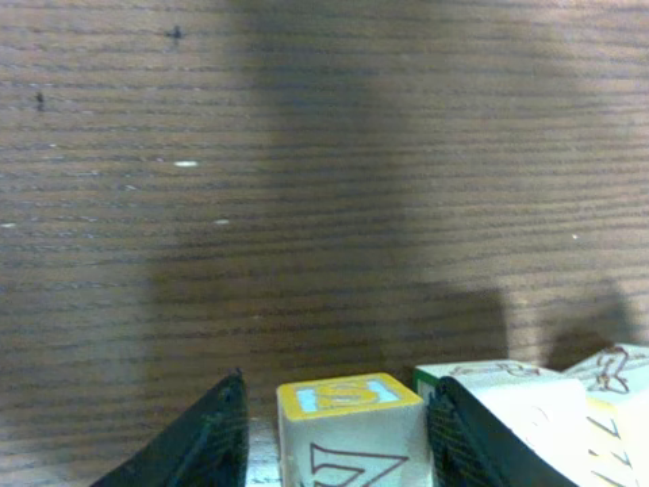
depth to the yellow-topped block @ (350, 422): 8.1 cm
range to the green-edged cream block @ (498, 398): 9.3 cm
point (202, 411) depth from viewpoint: 7.5 cm
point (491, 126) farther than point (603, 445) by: 2.5 cm
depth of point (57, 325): 10.8 cm
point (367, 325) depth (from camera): 12.1 cm
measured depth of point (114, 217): 11.3 cm
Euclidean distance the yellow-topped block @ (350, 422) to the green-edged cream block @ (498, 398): 3.5 cm
